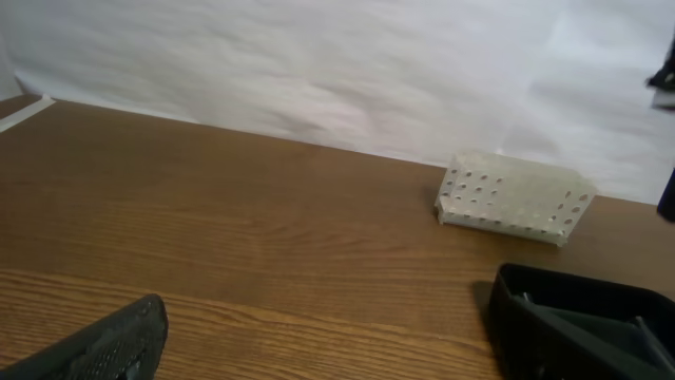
forward reach from the fingertips to the white perforated rack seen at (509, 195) (inches):
14
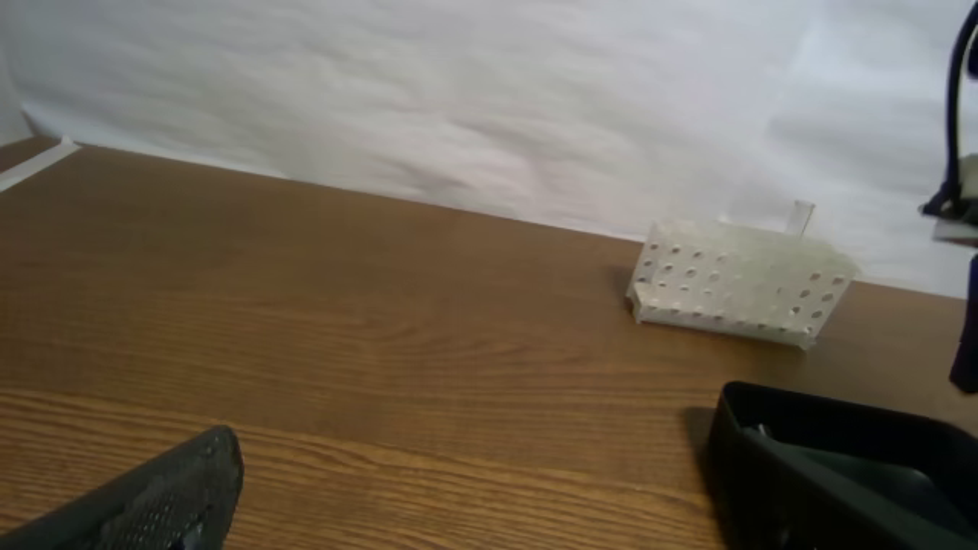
forward reach from the fingertips to the white perforated rack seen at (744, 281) (inches):
14
